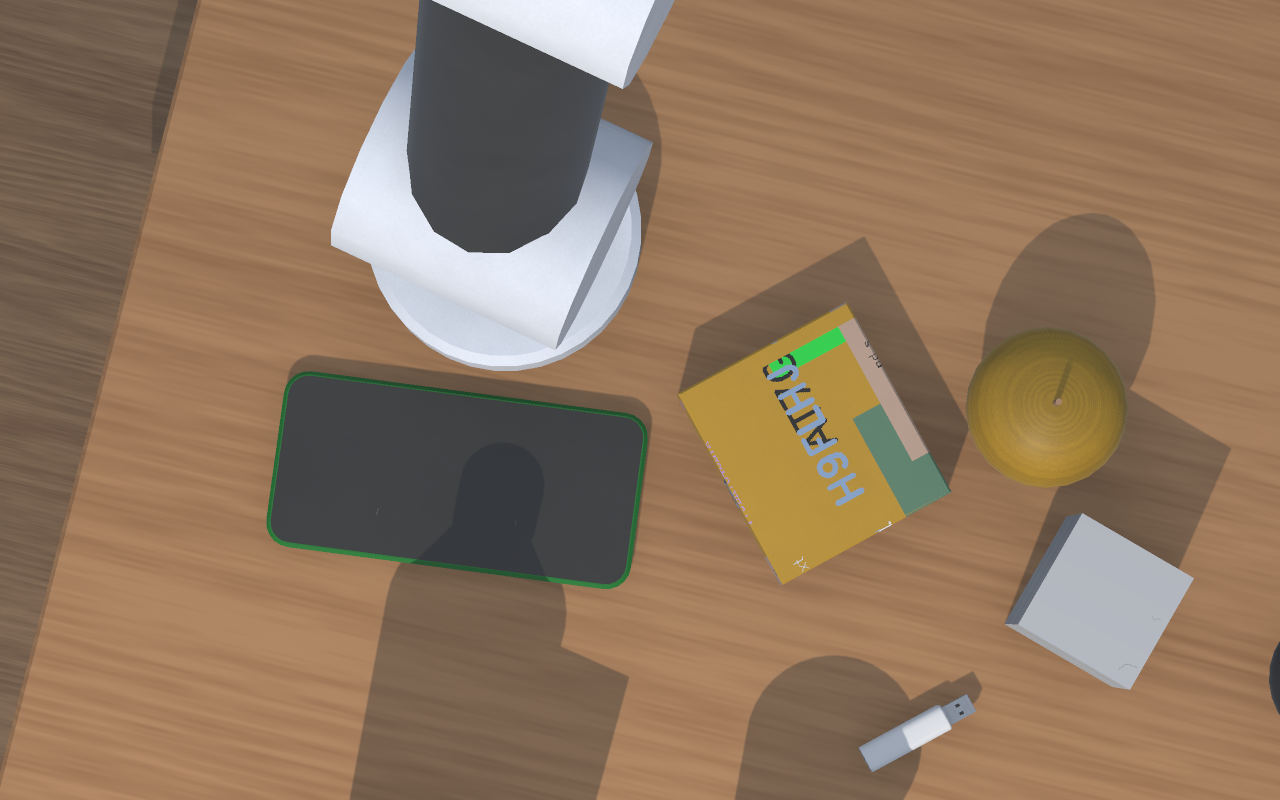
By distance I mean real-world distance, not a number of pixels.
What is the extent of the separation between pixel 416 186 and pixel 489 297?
0.181 feet

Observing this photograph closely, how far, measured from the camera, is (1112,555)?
1.38 m

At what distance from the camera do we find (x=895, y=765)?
1.43m

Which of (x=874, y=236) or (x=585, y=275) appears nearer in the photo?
(x=585, y=275)

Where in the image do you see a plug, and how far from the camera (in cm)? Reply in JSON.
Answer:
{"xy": [915, 732], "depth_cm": 141.4}

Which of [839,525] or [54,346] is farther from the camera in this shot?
[54,346]

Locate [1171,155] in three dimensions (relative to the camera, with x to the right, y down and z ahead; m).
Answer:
(0.222, -0.102, 1.441)

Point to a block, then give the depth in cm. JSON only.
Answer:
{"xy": [1099, 601], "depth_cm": 137.8}

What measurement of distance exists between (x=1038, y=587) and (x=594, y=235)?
0.26 m

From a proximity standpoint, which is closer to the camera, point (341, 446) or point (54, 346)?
point (341, 446)

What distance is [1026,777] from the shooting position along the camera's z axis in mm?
1425

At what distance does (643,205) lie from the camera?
56.66 inches

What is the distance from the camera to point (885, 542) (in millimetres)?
1431

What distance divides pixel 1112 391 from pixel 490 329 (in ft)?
0.83

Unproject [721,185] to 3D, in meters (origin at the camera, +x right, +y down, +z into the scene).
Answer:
(0.034, -0.089, 1.440)

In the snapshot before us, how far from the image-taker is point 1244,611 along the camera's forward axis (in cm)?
142.9

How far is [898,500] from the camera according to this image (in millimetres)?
1405

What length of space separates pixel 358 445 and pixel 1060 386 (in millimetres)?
289

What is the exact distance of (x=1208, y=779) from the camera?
4.676ft
